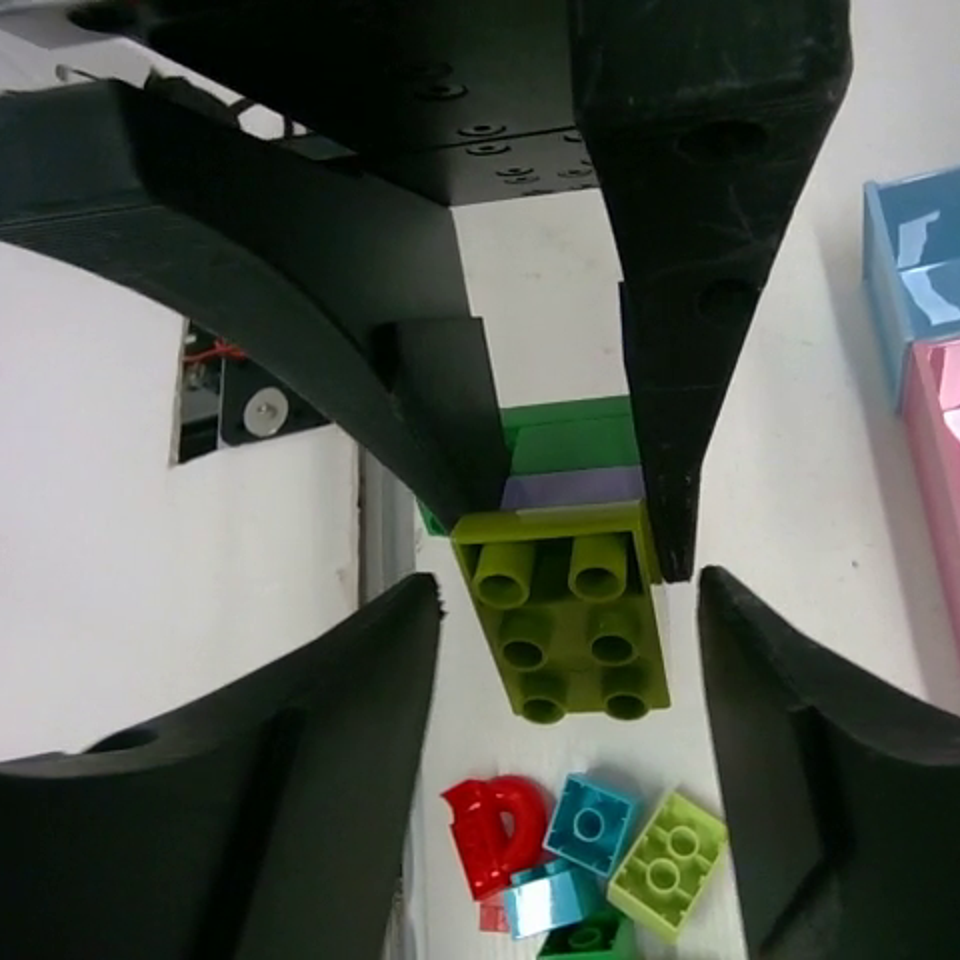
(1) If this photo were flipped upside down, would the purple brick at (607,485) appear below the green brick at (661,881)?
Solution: Yes.
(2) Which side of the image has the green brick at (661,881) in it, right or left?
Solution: Right.
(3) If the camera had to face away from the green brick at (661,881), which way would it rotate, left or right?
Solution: Left.
